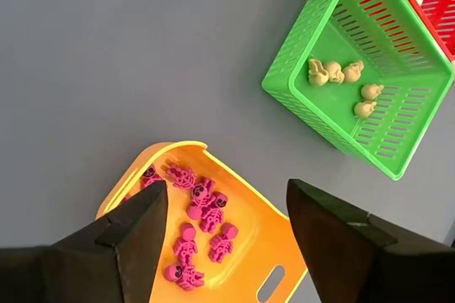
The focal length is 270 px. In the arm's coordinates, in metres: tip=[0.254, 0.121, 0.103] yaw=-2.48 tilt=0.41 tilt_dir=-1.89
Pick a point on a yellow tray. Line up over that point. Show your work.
Yellow tray: pixel (266, 248)
Where the gripper would land: (170, 160)
Error right in the picture ~ 0.081 m
Error up in the picture ~ -0.080 m
Picture right, in the arm's axes = (cos(yaw), sin(yaw)) = (cos(-2.48), sin(-2.48)) = (-0.789, -0.614)
Picture up, in the arm's axes = (-sin(yaw), cos(yaw)) = (0.614, -0.789)
Move = error right * picture right + error up * picture up = 0.081 * (-0.789, -0.614) + (-0.080) * (0.614, -0.789) = (-0.113, 0.013) m
Goal = tip + move = (0.254, 0.121) + (-0.113, 0.013) = (0.141, 0.134) m
Distance to move = sqrt((-0.113)**2 + 0.013**2) = 0.114 m
Lined up already (within 0.02 m)? 0.114 >= 0.02, so no
